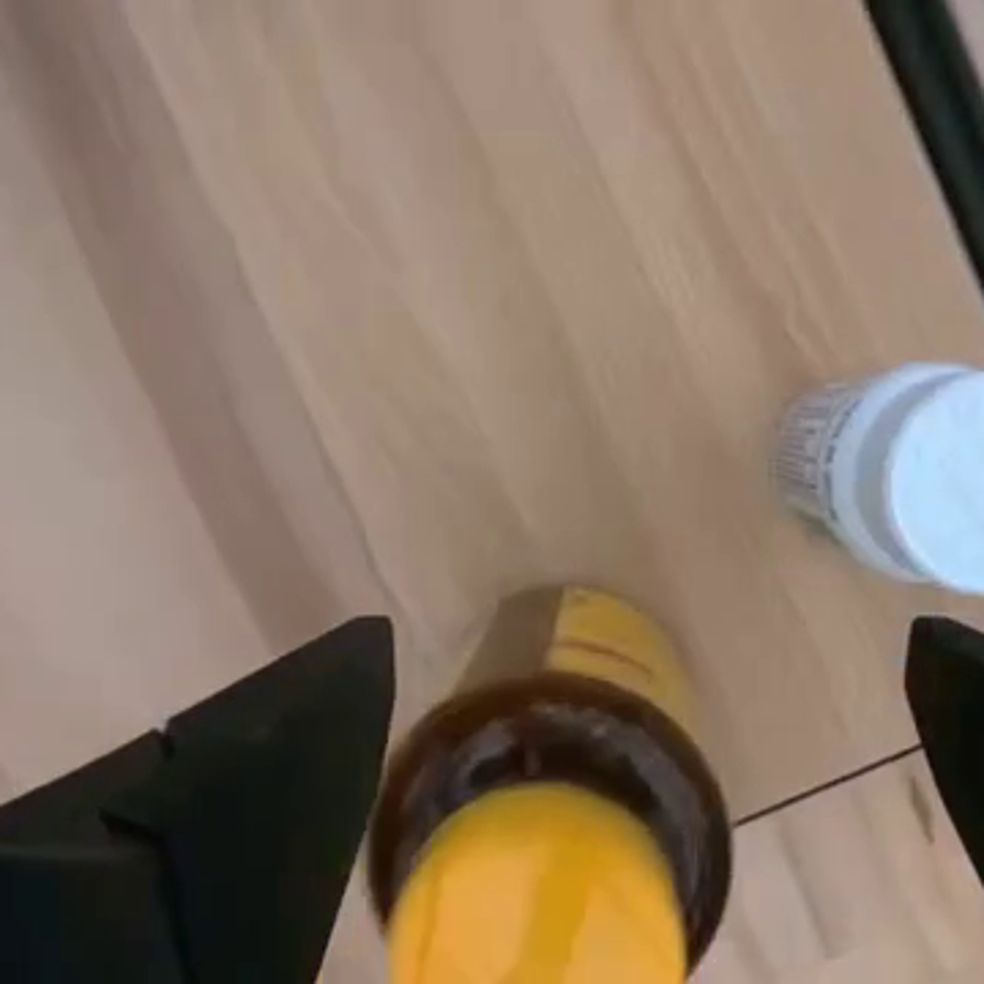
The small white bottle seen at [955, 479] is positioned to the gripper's right.
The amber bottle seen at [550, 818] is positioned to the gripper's left.
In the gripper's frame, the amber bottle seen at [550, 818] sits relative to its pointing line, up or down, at 29 mm down.
